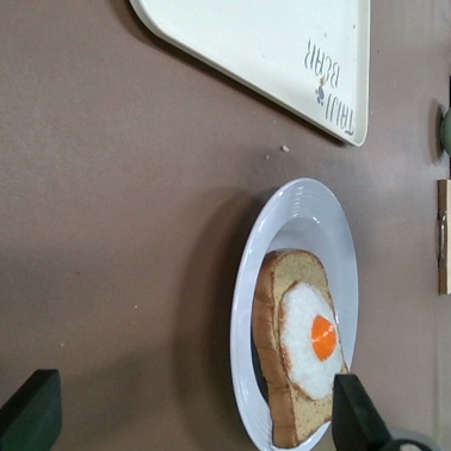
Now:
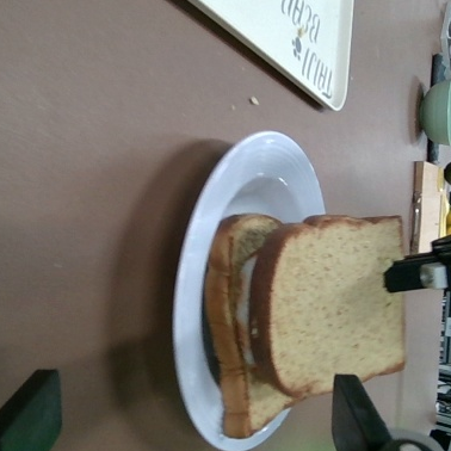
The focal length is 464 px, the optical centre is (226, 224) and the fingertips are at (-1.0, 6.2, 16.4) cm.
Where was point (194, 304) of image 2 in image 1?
[245, 330]
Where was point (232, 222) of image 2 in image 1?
[272, 258]
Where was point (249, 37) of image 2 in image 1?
[277, 95]
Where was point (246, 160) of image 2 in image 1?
[282, 206]
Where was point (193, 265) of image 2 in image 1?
[244, 298]
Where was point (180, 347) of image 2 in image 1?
[235, 368]
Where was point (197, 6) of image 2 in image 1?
[234, 78]
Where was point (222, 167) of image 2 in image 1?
[263, 217]
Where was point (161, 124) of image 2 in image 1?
[210, 181]
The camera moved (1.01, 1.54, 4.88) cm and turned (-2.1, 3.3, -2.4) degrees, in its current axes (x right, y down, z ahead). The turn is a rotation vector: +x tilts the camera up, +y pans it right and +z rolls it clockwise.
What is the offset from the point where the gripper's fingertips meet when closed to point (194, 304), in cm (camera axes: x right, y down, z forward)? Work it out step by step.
Match in image 1: (245, 330)
Lens distortion: small
With the camera's turn undone = (245, 330) rotated by (2.1, -3.3, 2.4) degrees = (214, 312)
Parallax in x = 214 - 194 = 20 px
Pixels from centre = 214 - 226 = -12 px
Depth = (focal length * move right - pixels from centre * move ahead) / parallax = (464 * 1.01 - (-12) * 4.88) / 20 = (468.64 - (-58.56)) / 20 = 527.2 / 20 = 26.4 cm
Right of the camera = (x - centre x) * depth / focal length = (194 - 226) * 26.4 / 464 = -1.8 cm
Down from the camera = (y - centre y) * depth / focal length = (304 - 224) * 26.4 / 464 = 4.6 cm
Offset = (right, down, depth) - fingertips = (-1.8, 4.6, 26.4) - (-1.0, 6.2, 16.4) = (-0.8, -1.6, 10.0) cm
Between the fingers? no
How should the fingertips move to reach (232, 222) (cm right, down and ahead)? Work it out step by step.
Match in image 1: (272, 258)
Lens distortion: small
With the camera's turn undone = (272, 258) rotated by (2.1, -3.3, 2.4) degrees = (244, 242)
Parallax in y = 242 - 222 = 20 px
Pixels from centre = 242 - 224 = 18 px
Depth = (focal length * move down - pixels from centre * move ahead) / parallax = (464 * 1.54 - 18 * 4.88) / 20 = (714.56 - 87.84) / 20 = 626.72 / 20 = 31.3 cm
Right of the camera = (x - centre x) * depth / focal length = (232 - 226) * 31.3 / 464 = 0.4 cm
Down from the camera = (y - centre y) * depth / focal length = (222 - 224) * 31.3 / 464 = -0.1 cm
Offset = (right, down, depth) - fingertips = (0.4, -0.1, 31.3) - (-1.0, 6.2, 16.4) = (1.4, -6.3, 14.9) cm
Between the fingers? no
